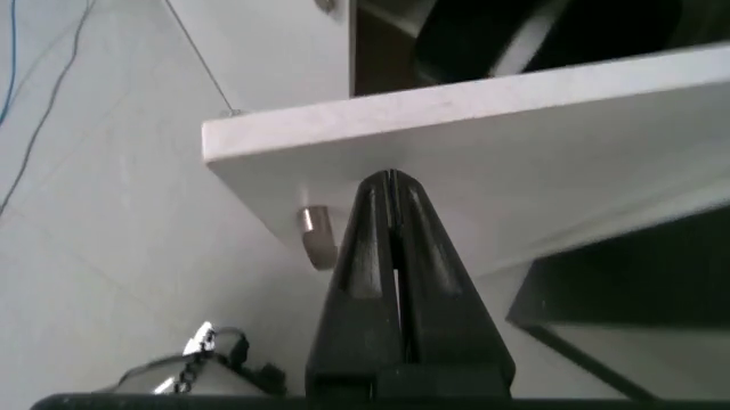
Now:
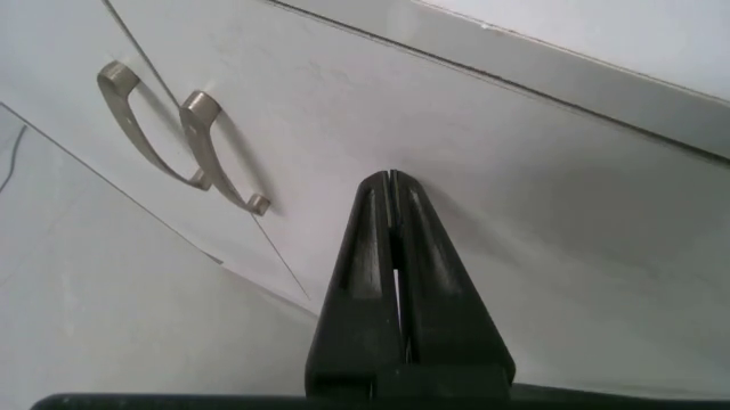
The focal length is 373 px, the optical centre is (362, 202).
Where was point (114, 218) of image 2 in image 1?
[168, 108]
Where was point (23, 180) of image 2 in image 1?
[86, 63]
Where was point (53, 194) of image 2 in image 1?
[112, 79]
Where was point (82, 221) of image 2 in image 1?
[139, 107]
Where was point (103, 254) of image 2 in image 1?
[157, 139]
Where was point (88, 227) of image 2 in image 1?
[144, 113]
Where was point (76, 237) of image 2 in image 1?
[134, 121]
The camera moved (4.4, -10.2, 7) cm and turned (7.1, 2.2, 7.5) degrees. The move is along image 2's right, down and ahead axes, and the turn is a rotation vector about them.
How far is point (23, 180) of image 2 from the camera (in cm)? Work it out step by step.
Match in image 1: (86, 63)
Lens distortion: small
Without the rotation = (86, 63) rotated by (-7.1, -2.2, -7.5) degrees = (60, 148)
Shift in x = 60 - 23 = 37 px
Pixels from centre = 60 - 362 = -302 px
Depth = (focal length * move right - pixels from centre * move ahead) / shift = (373 * 4.4 - (-302) * 7) / 37 = (1641.2 - (-2114)) / 37 = 3755.2 / 37 = 101.5 cm
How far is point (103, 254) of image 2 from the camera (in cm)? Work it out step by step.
Match in image 1: (157, 139)
Lens distortion: small
Without the rotation = (157, 139) rotated by (-7.1, -2.2, -7.5) degrees = (136, 213)
Shift in y = 213 - 254 = -41 px
Pixels from centre = 213 - 202 = 11 px
Depth = (focal length * move down - pixels from centre * move ahead) / shift = (373 * (-10.2) - 11 * 7) / (-41) = (-3804.6 - 77) / (-41) = -3881.6 / (-41) = 94.7 cm
